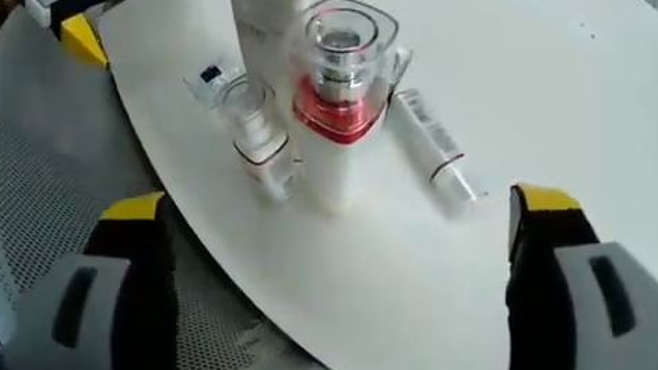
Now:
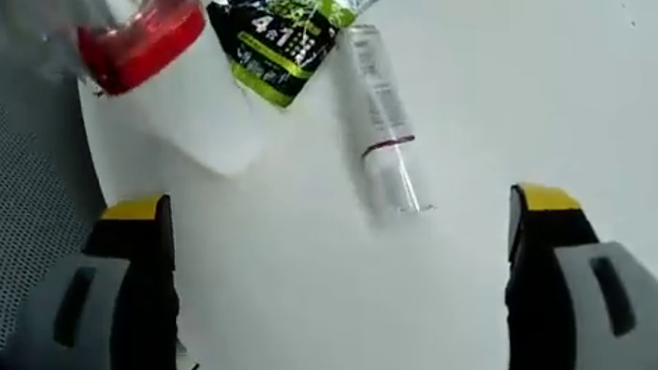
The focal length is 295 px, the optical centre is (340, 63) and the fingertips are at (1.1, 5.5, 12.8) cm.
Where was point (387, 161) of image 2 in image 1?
[450, 174]
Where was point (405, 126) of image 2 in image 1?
[455, 150]
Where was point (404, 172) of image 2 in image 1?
[462, 178]
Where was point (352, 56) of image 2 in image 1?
[408, 112]
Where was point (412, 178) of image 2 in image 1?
[468, 182]
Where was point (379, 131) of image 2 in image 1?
[439, 157]
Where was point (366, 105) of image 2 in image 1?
[427, 142]
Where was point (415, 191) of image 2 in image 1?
[472, 189]
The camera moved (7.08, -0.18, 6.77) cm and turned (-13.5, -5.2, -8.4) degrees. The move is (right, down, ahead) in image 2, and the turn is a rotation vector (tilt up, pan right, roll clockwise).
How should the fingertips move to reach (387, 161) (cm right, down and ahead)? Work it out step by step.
In image 1: (450, 174)
Lens distortion: too large to triangulate
Depth by eye ≈ 14.8 cm
Right of the camera ≈ 2.5 cm
Down from the camera ≈ 5.2 cm
From the fingertips = (right, down, depth) − fingertips = (2.5, 5.2, 14.8) − (1.1, 5.5, 12.8) = (1.4, -0.3, 2.0) cm
Would closing now pinch that exact spot? no
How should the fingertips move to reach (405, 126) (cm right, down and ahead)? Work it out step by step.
In image 1: (455, 150)
Lens distortion: too large to triangulate
Depth by eye ≈ 15.4 cm
Right of the camera ≈ 3.5 cm
Down from the camera ≈ 3.4 cm
From the fingertips = (right, down, depth) − fingertips = (3.5, 3.4, 15.4) − (1.1, 5.5, 12.8) = (2.4, -2.1, 2.6) cm
Would closing now pinch that exact spot? no
